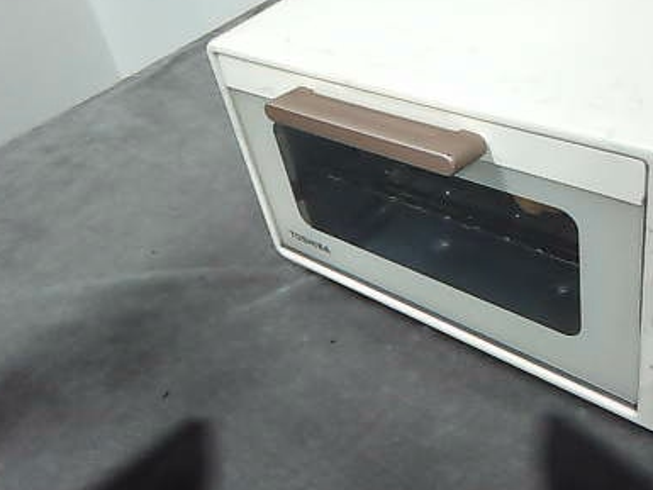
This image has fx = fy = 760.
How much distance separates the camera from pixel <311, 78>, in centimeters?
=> 43.8
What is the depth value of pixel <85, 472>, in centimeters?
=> 50.5
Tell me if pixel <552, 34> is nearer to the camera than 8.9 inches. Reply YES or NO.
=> NO
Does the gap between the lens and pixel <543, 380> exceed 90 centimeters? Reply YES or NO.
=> NO
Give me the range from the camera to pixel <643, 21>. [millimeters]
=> 388
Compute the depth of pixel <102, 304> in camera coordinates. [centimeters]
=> 64.0
